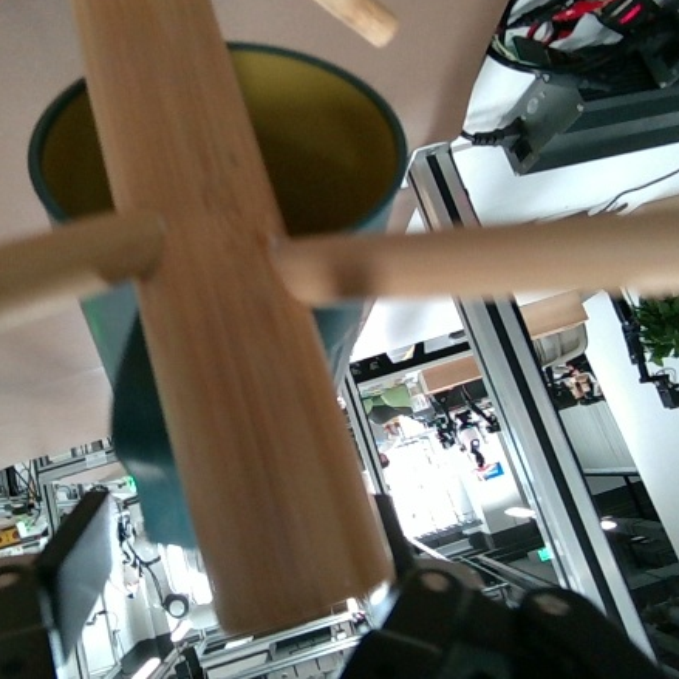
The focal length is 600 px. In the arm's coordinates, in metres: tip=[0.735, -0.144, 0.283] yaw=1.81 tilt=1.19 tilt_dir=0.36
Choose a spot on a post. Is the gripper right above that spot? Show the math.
Post: pixel (221, 341)
Where the gripper would land: above the image
Error right in the image ~ 0.014 m
Error up in the image ~ 0.098 m, ignoring height (the point only appears below the landing spot because of the viewpoint)
Image right, in the arm's axes = (cos(yaw), sin(yaw)) = (cos(1.81), sin(1.81)) = (-0.237, 0.972)
Image up, in the arm's axes = (-sin(yaw), cos(yaw)) = (-0.972, -0.237)
Move = error right * image right + error up * image up = 0.014 * (-0.237, 0.972) + 0.098 * (-0.972, -0.237) = (-0.099, -0.010) m
Goal = tip + move = (0.735, -0.144) + (-0.099, -0.010) = (0.636, -0.154) m
Length of the move = sqrt((-0.099)**2 + (-0.010)**2) = 0.100 m
Lined up (within 0.02 m)? 0.100 >= 0.02, so no
